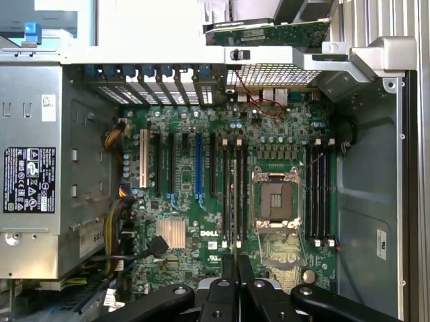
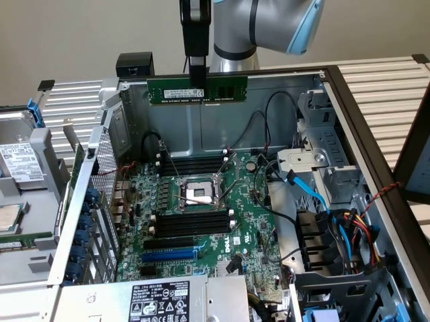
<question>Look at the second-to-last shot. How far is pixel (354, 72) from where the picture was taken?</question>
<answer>~10.4 inches</answer>
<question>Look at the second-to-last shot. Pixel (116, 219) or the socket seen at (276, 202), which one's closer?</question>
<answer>pixel (116, 219)</answer>
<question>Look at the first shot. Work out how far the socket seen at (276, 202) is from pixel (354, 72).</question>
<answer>~8.1 inches</answer>
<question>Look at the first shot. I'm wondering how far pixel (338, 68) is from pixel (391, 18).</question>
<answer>~10.4 inches</answer>
